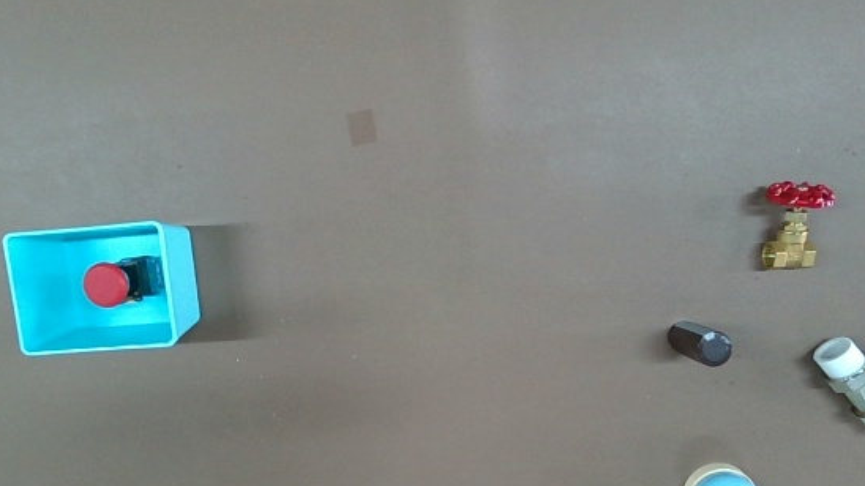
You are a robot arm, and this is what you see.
(1) Measure the width of the red button seen at (106, 281) from the image. Roughly is fine.
Solution: 38 millimetres
(2) Guess how far the blue box seen at (60, 321) is from the lens. Roughly is fine.
Solution: 573 millimetres
